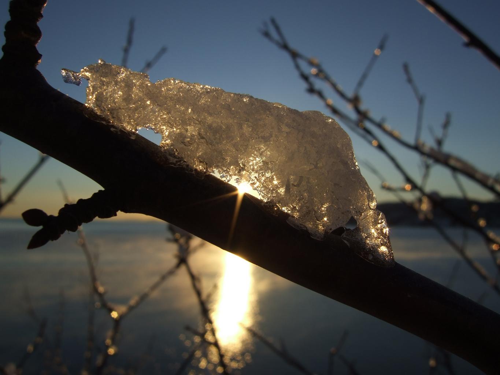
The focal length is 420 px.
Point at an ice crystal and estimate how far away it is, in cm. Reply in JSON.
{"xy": [251, 147], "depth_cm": 10.9}
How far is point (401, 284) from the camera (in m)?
0.090
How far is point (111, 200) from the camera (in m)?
0.085
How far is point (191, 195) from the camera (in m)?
0.085
